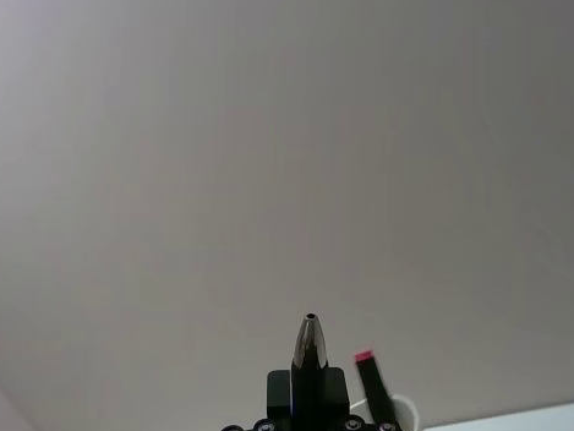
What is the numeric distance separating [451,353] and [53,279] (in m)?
0.478

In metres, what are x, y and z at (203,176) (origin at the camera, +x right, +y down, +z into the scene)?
(-0.077, -0.035, 0.451)

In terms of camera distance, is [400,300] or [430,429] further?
[430,429]

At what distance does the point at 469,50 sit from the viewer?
0.324m

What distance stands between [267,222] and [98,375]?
0.383 metres

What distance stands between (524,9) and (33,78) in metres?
0.435

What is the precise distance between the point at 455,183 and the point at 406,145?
47 mm

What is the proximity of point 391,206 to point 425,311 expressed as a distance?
0.103m

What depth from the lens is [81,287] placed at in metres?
0.587

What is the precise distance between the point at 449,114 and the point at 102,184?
0.348 metres

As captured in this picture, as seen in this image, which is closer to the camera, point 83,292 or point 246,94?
point 246,94

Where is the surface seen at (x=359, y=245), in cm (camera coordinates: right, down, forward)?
(6.3, 2.6, 41.8)

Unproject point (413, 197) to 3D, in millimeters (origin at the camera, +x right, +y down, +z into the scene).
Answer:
(100, -14, 382)

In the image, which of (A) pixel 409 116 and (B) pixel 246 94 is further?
(B) pixel 246 94

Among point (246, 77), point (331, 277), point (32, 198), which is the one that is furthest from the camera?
point (32, 198)

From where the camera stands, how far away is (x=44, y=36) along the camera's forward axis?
45.5 centimetres

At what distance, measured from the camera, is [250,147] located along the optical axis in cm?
42.1

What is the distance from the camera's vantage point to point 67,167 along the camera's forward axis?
513 mm

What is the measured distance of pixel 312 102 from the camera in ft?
1.252

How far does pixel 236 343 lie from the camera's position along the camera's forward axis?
52.5 centimetres

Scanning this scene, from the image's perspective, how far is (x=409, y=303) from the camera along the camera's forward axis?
1.387ft

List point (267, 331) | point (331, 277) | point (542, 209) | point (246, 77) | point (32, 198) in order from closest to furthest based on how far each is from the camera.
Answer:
1. point (542, 209)
2. point (246, 77)
3. point (331, 277)
4. point (267, 331)
5. point (32, 198)

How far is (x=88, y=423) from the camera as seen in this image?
72.2 centimetres
